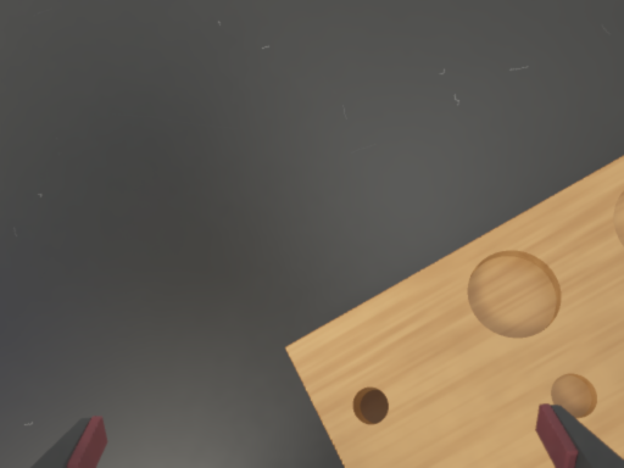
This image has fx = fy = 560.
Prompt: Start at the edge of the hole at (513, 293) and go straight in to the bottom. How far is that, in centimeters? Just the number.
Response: 1.0

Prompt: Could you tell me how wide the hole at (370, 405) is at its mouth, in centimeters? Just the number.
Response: 1.6

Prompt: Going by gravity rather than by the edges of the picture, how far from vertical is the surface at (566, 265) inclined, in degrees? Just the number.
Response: 90

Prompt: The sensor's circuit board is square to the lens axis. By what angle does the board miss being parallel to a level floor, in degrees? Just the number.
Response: 21

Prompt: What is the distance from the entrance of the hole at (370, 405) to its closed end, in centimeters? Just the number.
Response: 3.1

